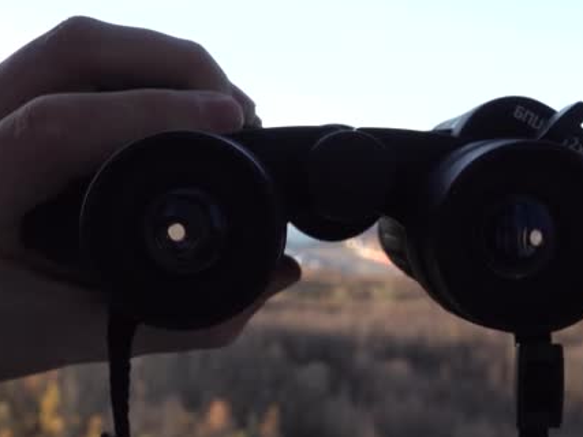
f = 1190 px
Q: Estimate how far from the lens the black binoculars at (422,190) is.
a: 0.41 m b: 0.28 m
A: b
Q: Distance of the binocular lens at (185,231) from camera < 0.16 m?
a: Yes b: No
A: b
Q: How far back from the lens is the spot at (539,276)?
a: 0.26 m b: 0.43 m
A: a
Q: What is the depth value of the spot at (509,253)?
a: 2.76 m b: 0.58 m c: 1.26 m d: 0.26 m
A: d
Q: What's the distance from my viewpoint to the spot at (335,154)?
a: 0.55 m b: 0.29 m c: 1.04 m d: 0.15 m
A: b
Q: Check whether the distance from the camera to the spot at (433,235) is below 0.4 m.
a: Yes b: No
A: a
Q: Estimate the true distance between the binocular lens at (185,231) and the black binoculars at (422,190).
a: 0.06 m b: 0.03 m
A: a
